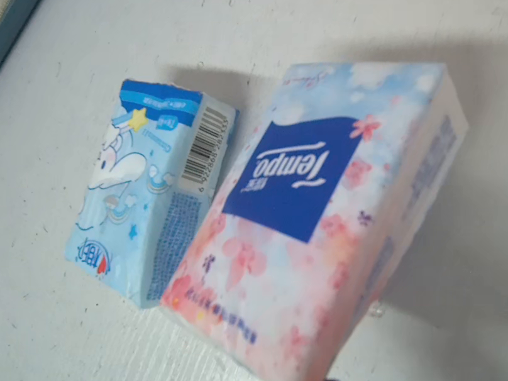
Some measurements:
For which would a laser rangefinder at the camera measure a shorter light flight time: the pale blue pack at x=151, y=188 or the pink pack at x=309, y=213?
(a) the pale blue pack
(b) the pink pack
(b) the pink pack
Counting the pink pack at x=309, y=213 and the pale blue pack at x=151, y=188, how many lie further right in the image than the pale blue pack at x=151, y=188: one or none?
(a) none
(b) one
(b) one
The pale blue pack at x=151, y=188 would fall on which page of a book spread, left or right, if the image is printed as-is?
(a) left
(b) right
(a) left
